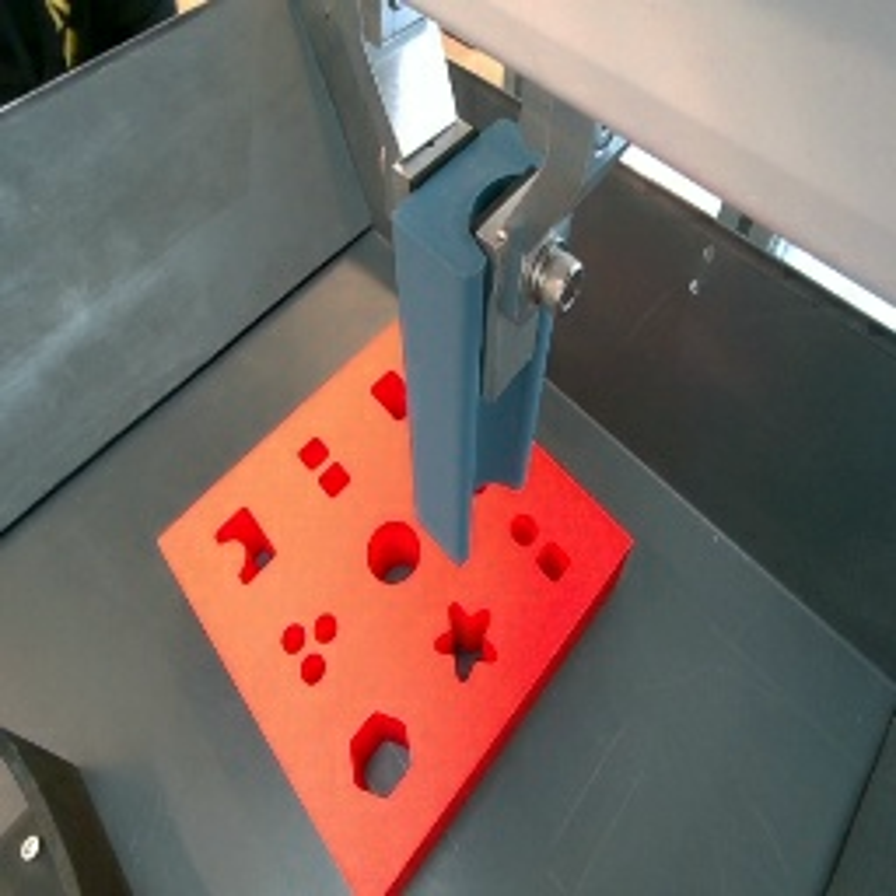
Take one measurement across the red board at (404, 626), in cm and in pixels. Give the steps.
Actual span ≈ 23.0 cm
Endpoints: (241, 463), (508, 730)
Span in pixels = √((508 − 241)² + (730 − 463)²) = 378 px
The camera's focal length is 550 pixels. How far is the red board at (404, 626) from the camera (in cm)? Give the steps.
Depth = focal length × actual span ÷ span in pixels = 550 × 23.0 ÷ 378 = 33.5 cm
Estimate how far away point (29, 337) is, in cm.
43.8
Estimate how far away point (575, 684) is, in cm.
36.5
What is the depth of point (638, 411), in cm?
42.1
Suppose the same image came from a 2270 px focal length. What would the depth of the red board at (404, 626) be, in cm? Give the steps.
Depth = focal length × actual span ÷ span in pixels = 2270 × 23.0 ÷ 378 = 138.1 cm
